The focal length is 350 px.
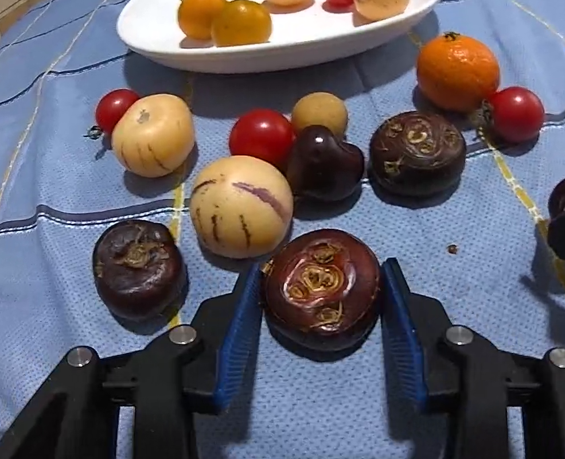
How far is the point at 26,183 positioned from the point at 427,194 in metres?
0.24

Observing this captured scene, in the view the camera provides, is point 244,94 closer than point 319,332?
No

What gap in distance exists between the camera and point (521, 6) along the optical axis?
0.22 meters

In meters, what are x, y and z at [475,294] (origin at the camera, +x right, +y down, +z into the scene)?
(0.071, 0.027, 0.117)

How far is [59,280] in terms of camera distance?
14.5 centimetres

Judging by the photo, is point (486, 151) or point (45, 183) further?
point (45, 183)

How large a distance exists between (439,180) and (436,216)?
16mm

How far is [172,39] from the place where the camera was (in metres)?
0.23

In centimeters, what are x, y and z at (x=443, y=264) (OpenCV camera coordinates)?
(6.2, 1.5, 12.6)

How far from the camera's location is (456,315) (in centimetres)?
11.5

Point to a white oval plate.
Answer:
[141, 34]

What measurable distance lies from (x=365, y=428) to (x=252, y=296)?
0.06 meters

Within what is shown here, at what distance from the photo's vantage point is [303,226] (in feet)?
0.48

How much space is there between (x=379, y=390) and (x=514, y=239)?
8.2cm

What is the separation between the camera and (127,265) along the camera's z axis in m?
0.12

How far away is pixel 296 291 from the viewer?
0.360ft

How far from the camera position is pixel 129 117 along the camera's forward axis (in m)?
0.15

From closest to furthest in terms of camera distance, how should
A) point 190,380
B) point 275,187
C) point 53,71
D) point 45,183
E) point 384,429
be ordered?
1. point 190,380
2. point 384,429
3. point 275,187
4. point 45,183
5. point 53,71

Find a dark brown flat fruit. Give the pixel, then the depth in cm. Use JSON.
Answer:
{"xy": [321, 299], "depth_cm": 10.7}
